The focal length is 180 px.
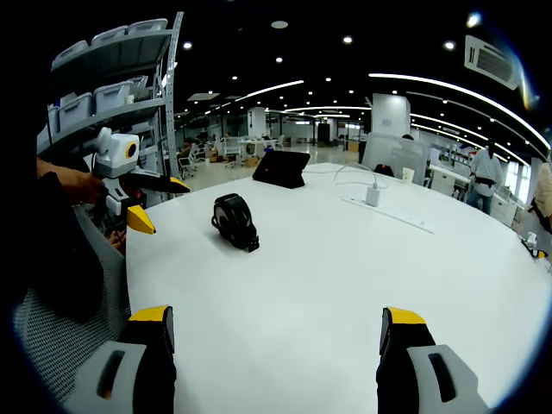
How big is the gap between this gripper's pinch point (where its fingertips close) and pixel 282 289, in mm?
114

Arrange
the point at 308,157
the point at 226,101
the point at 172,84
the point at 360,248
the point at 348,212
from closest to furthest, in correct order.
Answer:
the point at 360,248
the point at 348,212
the point at 308,157
the point at 172,84
the point at 226,101

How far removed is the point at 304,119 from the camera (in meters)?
5.063

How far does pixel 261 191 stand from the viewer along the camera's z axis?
60.3 centimetres

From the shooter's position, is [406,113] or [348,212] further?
[406,113]

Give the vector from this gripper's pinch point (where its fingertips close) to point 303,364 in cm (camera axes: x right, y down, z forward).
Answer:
(2.1, 8.2, 1.3)

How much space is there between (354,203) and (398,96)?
17.805ft

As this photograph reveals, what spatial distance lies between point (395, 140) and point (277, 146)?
4526 mm

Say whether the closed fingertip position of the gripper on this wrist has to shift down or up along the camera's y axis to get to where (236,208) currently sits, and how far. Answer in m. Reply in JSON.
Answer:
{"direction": "up", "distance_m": 0.081}

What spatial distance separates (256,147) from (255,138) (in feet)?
2.510

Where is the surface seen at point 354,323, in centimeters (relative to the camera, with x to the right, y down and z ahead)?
(9.0, 12.3, 17.7)

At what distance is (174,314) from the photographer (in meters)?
0.187

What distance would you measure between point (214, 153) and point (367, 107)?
5012 millimetres

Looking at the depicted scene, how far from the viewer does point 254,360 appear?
14.3cm

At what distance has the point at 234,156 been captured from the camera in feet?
16.003

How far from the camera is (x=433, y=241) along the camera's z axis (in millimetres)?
311

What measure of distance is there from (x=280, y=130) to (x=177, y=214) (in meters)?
5.379

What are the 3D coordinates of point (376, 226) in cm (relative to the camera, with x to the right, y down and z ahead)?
(23.0, 1.6, 38.2)

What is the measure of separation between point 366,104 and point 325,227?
19.931ft

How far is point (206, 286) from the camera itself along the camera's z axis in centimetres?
23.7

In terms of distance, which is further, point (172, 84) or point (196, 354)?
point (172, 84)

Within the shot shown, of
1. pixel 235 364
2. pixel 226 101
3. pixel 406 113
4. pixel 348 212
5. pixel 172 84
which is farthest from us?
pixel 226 101

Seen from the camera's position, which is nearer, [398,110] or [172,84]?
[172,84]

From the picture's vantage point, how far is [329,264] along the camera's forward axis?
0.908 ft

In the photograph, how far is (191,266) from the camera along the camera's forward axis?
27.6cm

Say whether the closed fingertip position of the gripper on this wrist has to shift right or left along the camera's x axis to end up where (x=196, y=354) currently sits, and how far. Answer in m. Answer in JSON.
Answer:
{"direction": "left", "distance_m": 0.091}

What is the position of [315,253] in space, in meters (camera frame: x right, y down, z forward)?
(0.064, 0.057, 0.304)
